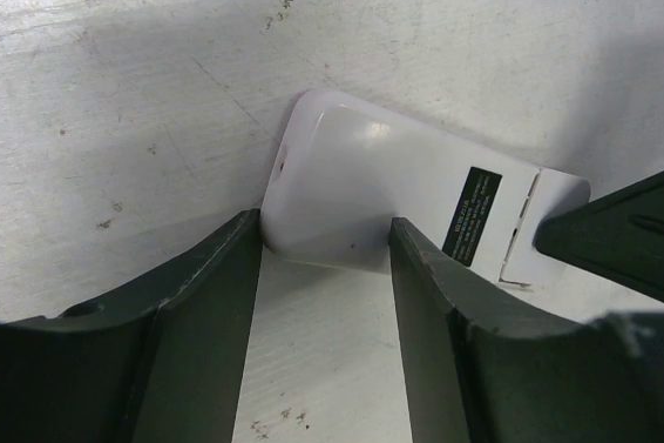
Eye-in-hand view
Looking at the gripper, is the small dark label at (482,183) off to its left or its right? For the small dark label at (482,183), it's right.
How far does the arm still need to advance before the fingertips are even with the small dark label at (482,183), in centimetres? Roughly 2.1 cm ahead of the tips.
